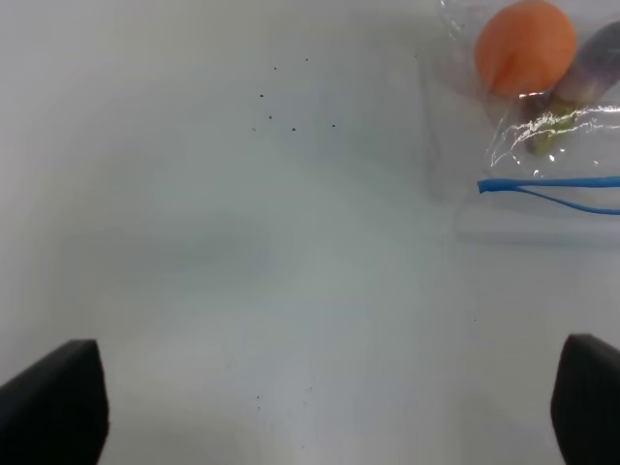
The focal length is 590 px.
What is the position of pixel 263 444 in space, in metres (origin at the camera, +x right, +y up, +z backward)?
(-0.028, -0.132, -0.363)

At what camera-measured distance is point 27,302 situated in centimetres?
39.5

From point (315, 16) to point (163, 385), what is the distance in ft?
1.022

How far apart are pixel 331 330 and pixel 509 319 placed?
118mm

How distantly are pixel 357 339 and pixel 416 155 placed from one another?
0.146m

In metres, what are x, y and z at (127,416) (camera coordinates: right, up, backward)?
(-0.112, -0.116, -0.368)

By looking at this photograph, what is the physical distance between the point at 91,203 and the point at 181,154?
0.073 m

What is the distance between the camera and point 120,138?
44.2 centimetres

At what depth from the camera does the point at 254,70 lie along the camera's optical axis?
46.7 centimetres

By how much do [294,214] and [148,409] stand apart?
0.160m

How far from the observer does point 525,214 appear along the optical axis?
42.3 centimetres

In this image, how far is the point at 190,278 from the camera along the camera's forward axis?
402 mm

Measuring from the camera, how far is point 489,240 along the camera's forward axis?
41.5 centimetres

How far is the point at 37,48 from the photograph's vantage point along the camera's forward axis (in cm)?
47.2

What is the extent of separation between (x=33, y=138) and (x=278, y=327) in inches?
9.18

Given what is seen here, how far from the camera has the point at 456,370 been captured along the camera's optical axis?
1.248 ft

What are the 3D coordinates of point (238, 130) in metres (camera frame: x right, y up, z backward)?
(-0.053, 0.075, -0.446)

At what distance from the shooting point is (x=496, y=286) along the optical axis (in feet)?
1.321
